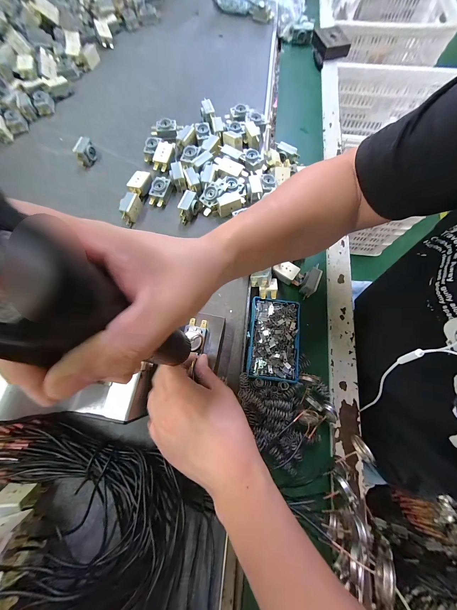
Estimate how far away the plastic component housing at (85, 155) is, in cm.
40.1
